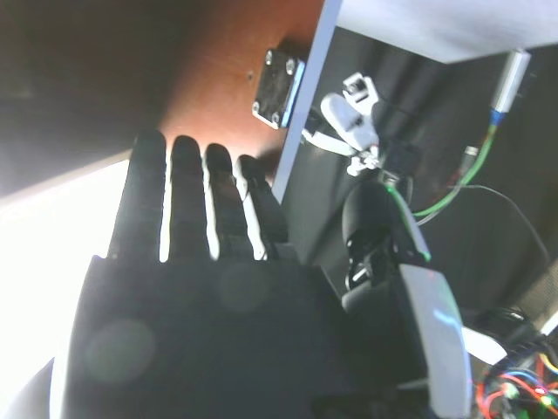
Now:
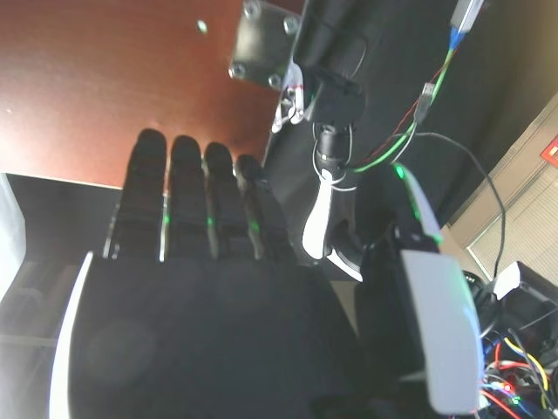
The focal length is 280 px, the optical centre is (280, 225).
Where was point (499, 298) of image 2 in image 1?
[546, 335]
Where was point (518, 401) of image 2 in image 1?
[552, 405]
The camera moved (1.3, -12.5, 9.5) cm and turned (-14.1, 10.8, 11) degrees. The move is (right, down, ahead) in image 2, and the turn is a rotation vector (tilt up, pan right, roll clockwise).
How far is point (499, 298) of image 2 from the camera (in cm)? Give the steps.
Match in image 1: (546, 335)
Lens distortion: too large to triangulate
Depth ≈ 41.1 cm
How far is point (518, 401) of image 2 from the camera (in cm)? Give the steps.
Match in image 1: (552, 405)
Lens distortion: too large to triangulate
Depth ≈ 27.6 cm
